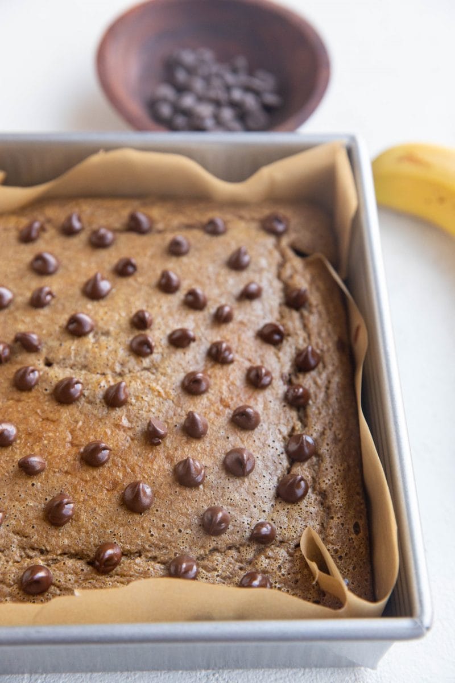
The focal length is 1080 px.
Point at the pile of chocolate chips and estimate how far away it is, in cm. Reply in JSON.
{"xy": [214, 93], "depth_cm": 59.3}
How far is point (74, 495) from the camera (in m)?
0.455
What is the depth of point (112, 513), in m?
0.453
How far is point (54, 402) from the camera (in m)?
0.474
